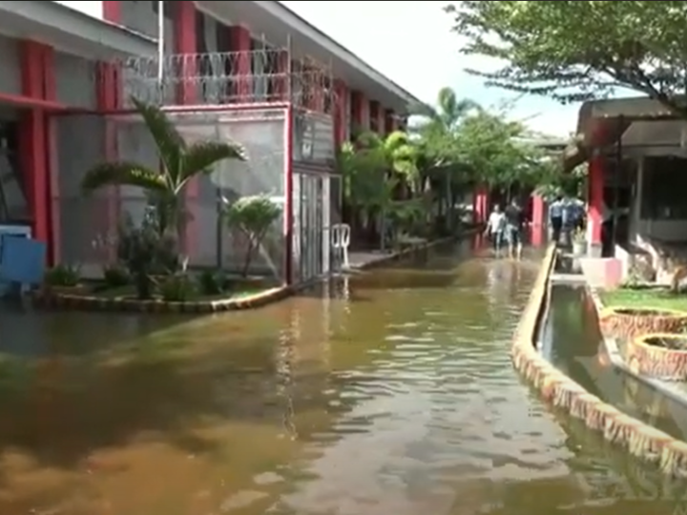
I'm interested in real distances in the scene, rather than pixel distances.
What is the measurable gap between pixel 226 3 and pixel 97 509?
17772 millimetres

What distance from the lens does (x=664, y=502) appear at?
17.5ft

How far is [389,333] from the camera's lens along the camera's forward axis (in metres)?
11.3

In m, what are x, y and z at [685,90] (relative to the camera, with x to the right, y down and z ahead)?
(4.68, -2.29, 12.63)

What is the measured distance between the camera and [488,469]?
5901mm

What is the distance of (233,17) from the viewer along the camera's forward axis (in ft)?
73.9

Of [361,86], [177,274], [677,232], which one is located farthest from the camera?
[361,86]

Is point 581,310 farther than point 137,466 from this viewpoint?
Yes

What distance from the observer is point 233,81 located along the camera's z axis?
18.4 metres

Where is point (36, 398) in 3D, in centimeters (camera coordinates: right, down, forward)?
(-261, 120, 766)

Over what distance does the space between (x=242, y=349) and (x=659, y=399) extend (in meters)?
4.43

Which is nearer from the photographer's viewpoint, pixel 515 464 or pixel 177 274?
pixel 515 464

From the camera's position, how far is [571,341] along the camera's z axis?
10717mm

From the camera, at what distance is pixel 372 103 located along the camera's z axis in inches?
1436

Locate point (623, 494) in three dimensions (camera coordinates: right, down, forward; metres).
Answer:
(1.66, 1.41, 5.47)

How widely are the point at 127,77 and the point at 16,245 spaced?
19.2ft

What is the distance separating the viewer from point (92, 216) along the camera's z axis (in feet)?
55.1

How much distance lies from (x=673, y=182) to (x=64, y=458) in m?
14.9

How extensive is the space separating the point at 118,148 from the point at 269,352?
8.14 m

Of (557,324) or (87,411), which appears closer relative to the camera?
(87,411)

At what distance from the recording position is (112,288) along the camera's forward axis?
14.6 meters

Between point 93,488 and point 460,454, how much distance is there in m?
2.43

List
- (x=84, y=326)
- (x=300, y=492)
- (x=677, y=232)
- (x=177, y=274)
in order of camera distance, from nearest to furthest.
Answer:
(x=300, y=492) < (x=84, y=326) < (x=177, y=274) < (x=677, y=232)
